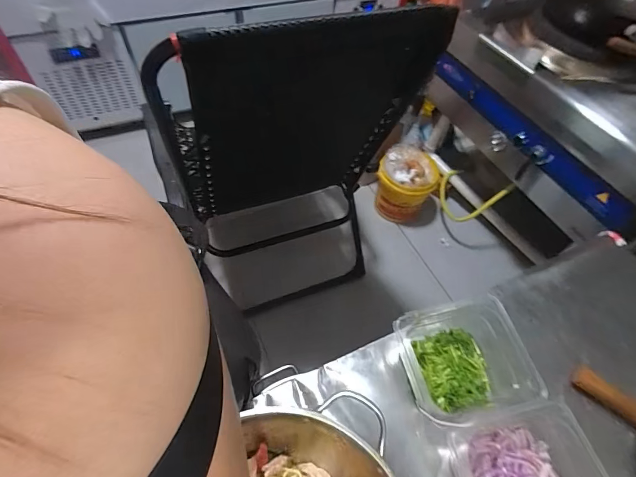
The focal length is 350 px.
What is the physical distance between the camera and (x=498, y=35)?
4.369 feet

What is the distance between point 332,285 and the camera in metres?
1.548

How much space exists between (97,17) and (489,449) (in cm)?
201.6

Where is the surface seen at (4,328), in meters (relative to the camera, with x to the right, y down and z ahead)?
(-0.095, 0.027, 0.107)

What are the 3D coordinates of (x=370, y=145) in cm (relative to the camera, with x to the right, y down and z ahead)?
(15.4, -27.2, 104.2)

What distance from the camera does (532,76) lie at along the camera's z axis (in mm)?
1211

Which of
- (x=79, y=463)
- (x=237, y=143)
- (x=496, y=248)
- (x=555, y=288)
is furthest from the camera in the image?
(x=496, y=248)

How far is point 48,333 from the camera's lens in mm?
112

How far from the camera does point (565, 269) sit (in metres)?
0.710

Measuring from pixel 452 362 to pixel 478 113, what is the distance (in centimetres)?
130.8

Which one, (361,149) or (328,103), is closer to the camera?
(328,103)

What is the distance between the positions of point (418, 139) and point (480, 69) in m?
0.664

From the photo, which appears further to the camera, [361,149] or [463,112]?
[463,112]

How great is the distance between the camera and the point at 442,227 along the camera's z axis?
1814 mm

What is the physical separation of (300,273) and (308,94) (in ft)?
2.796

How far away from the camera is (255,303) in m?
1.500

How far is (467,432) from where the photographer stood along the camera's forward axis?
0.448 m

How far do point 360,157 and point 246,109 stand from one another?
1.316 ft

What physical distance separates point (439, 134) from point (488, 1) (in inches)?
23.56

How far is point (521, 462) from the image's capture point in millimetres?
481

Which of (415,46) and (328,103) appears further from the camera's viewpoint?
(328,103)

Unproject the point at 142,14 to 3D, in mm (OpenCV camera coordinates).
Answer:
(-806, -1027, 1626)

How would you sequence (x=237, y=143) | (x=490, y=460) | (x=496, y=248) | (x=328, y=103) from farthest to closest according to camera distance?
(x=496, y=248) → (x=237, y=143) → (x=328, y=103) → (x=490, y=460)
